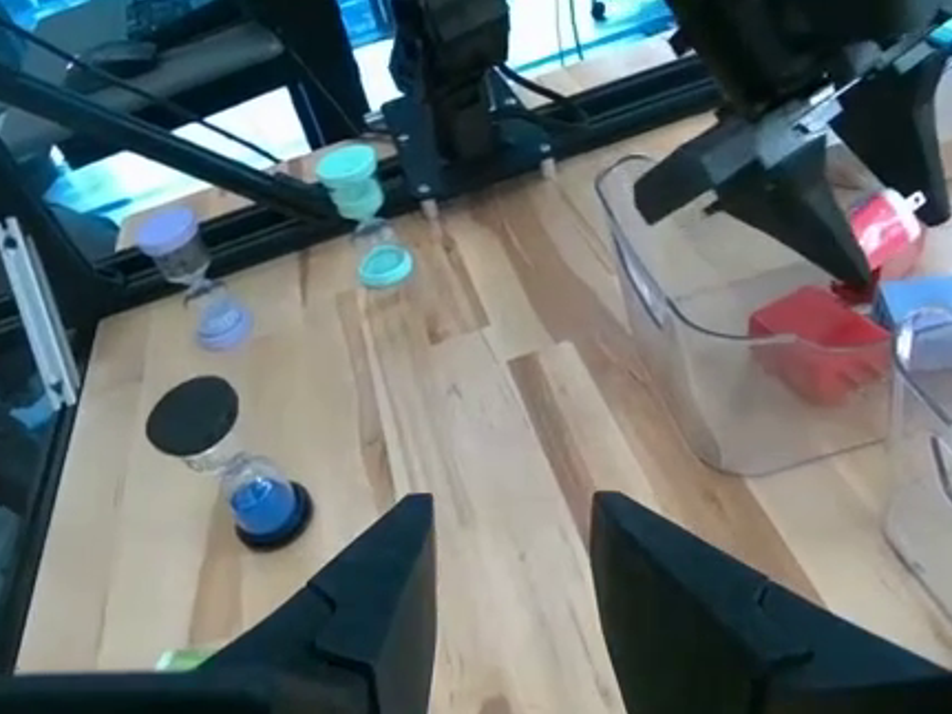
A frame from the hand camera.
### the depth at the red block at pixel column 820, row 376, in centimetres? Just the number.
37.5

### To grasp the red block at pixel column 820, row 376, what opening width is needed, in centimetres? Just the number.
6.7

